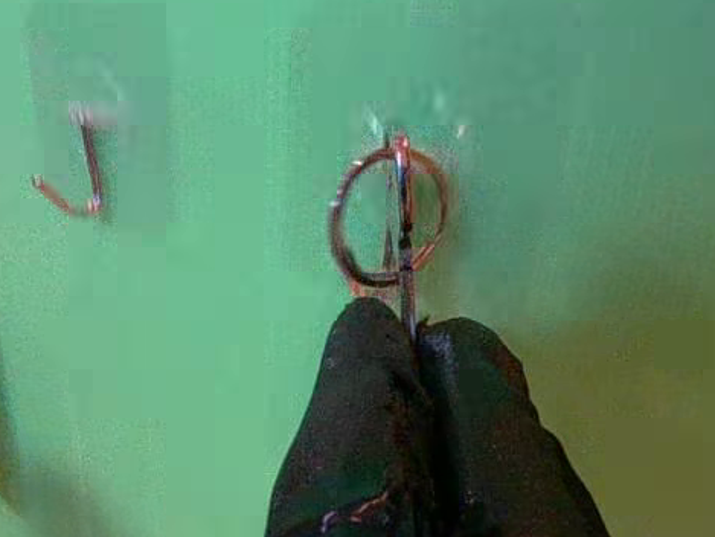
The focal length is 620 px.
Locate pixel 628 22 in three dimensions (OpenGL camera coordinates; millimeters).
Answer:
(38, 35, -87)

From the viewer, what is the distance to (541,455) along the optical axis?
0.07 meters

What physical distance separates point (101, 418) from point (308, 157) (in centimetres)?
12.0

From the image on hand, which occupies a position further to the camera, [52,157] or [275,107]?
[52,157]

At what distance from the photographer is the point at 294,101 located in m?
0.12

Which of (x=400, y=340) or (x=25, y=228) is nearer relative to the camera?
(x=400, y=340)

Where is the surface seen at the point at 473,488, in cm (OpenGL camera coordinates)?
(1.2, -2.2, -6.2)

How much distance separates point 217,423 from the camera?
160 millimetres

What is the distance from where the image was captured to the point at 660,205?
0.298 ft

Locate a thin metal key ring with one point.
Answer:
[391,220]

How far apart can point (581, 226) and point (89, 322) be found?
14.3cm

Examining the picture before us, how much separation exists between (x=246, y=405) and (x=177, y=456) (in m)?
0.04

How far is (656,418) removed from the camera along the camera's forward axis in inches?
3.89

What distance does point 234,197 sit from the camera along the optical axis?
13.7cm

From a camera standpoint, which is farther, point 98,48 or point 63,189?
point 63,189

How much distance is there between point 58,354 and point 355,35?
144 mm

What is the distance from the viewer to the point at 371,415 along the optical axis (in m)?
0.07

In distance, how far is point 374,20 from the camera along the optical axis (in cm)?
10.8
